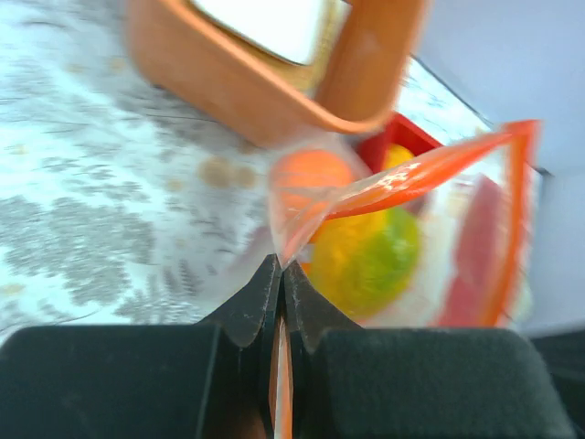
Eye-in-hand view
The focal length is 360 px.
Operator: distance camera pixel [199, 184]
Robot: 420 mm
Operator: Who is nearer to the camera, pixel [571, 287] or pixel [49, 144]?
Robot: pixel [49, 144]
Operator: Pixel [141, 315] and pixel [545, 137]: which one is nearer to the camera?
Robot: pixel [141, 315]
Operator: In this image, which is closer: pixel [537, 217] or pixel [59, 400]?
Robot: pixel [59, 400]
Operator: How long would a straight line from pixel [537, 217] to pixel [59, 400] be?
Robot: 1031 mm
